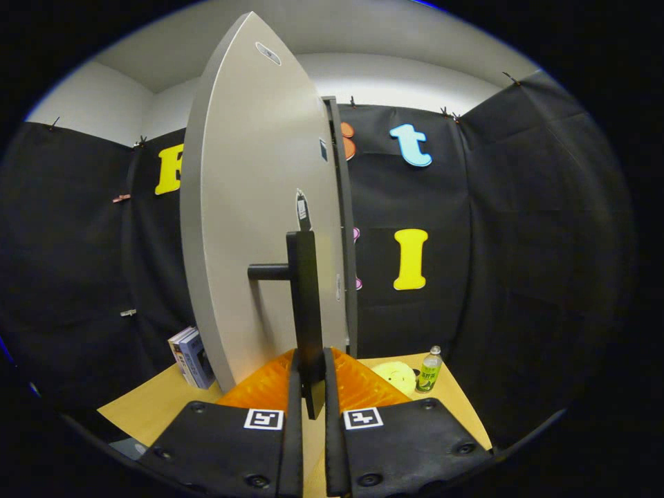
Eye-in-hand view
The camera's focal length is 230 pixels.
- the point at (430, 354) depth from viewpoint: 563 mm
- viewer distance to the point at (368, 296): 1010 mm
- camera range gap the point at (459, 204) over the point at (181, 309): 135 mm
